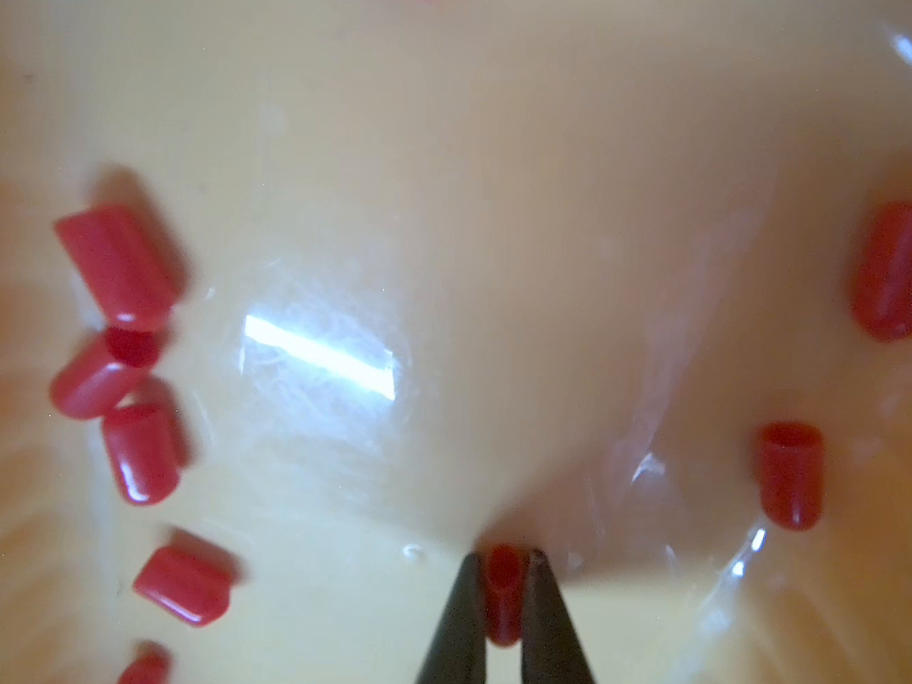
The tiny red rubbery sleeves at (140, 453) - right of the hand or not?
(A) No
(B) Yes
(A) No

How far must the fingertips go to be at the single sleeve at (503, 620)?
0.8 centimeters

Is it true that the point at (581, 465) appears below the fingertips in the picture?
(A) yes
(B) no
(B) no

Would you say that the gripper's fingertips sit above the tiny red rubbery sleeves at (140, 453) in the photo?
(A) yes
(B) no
(B) no

